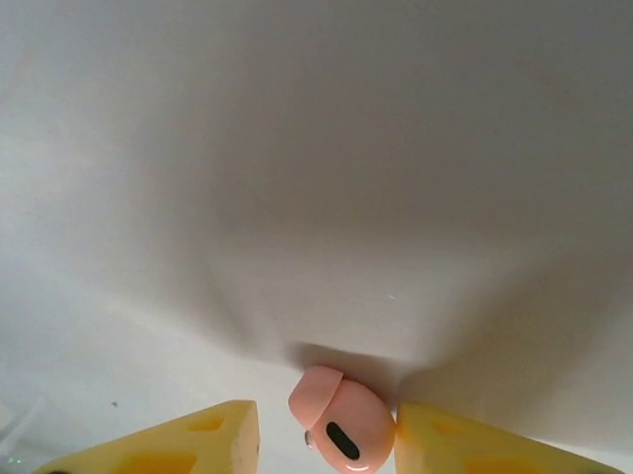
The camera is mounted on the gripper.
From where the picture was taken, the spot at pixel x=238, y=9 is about 2.0 inches away.
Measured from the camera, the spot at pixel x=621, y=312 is 2.4 inches away.
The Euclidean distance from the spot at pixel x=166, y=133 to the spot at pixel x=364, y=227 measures 1.2 inches.
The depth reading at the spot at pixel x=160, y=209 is 3.1 inches.
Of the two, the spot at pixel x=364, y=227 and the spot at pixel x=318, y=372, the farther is the spot at pixel x=318, y=372.
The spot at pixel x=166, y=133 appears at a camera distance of 2.6 inches.
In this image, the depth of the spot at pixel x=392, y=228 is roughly 2.5 inches.
